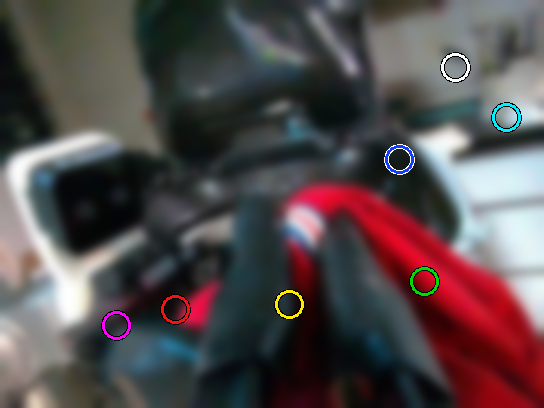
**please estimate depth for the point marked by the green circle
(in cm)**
9.2

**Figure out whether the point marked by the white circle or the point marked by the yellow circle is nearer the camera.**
point marked by the yellow circle

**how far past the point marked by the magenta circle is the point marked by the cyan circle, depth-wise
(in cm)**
58.1

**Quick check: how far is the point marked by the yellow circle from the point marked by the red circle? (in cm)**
12.3

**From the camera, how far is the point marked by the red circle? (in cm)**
16.8

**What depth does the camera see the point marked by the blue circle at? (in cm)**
48.9

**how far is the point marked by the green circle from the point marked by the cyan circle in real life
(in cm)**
79.5

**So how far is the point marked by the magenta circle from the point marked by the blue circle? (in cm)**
44.0

